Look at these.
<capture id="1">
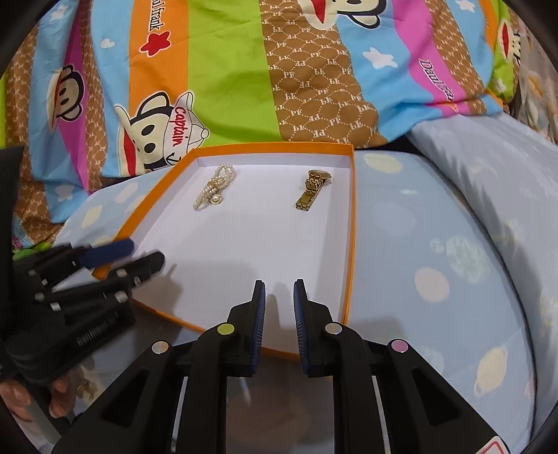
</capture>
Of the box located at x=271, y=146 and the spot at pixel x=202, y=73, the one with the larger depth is the spot at pixel x=202, y=73.
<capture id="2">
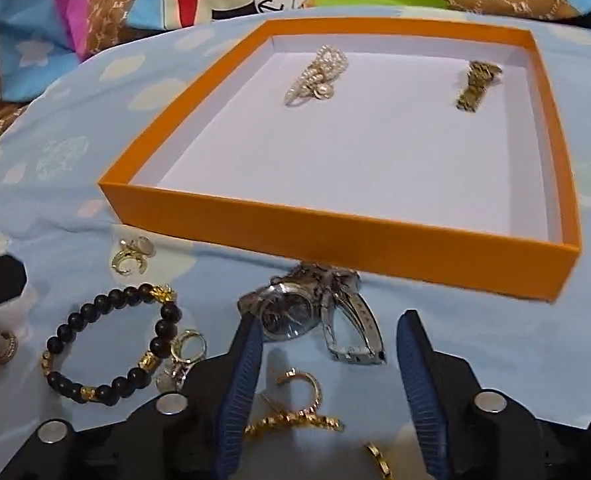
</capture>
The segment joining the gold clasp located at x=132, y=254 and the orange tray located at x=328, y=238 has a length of 10 cm.
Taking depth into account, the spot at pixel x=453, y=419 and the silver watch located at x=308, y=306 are 8 cm apart.
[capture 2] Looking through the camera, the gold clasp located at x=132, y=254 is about 19 cm away.
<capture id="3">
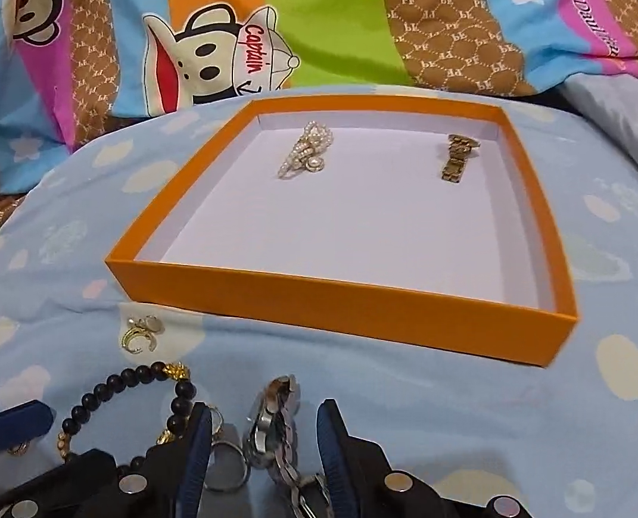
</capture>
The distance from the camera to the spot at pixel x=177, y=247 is 21 cm.
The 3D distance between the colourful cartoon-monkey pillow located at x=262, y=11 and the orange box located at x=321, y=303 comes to 44 cm.
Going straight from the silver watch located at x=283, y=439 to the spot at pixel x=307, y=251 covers 10 cm.
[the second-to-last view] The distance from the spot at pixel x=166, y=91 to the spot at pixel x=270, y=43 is 9 cm.
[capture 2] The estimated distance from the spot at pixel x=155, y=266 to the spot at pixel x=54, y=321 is 6 cm.
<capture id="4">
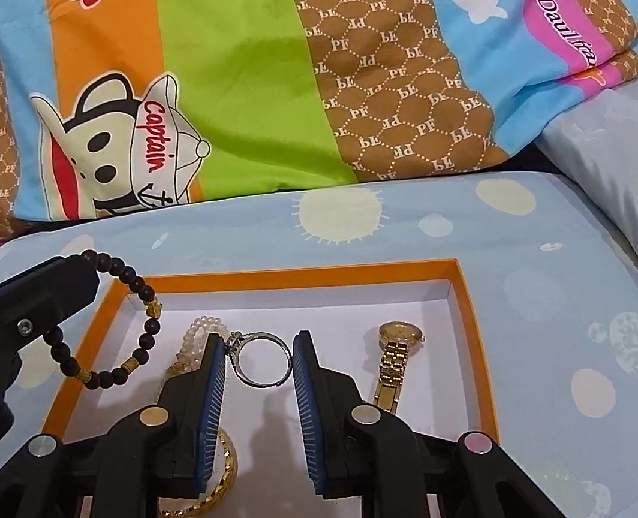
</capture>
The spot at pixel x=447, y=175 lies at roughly 31 cm from the camera.
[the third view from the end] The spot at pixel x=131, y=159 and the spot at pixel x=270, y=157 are 8 cm apart.
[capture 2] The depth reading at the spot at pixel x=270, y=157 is 22 cm.
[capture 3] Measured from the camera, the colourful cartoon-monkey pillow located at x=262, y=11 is 40 cm away.
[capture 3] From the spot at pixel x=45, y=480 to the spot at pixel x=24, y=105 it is 65 cm.
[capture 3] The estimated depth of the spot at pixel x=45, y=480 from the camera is 8 cm.
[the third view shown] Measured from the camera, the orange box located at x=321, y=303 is 14 cm away.
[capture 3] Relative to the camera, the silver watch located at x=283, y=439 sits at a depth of 12 cm.
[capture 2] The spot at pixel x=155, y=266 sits 19 cm from the camera.
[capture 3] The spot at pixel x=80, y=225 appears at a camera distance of 26 cm.
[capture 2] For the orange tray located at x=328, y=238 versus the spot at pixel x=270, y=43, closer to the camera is the orange tray located at x=328, y=238.
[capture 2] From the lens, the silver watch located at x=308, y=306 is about 15 cm away.
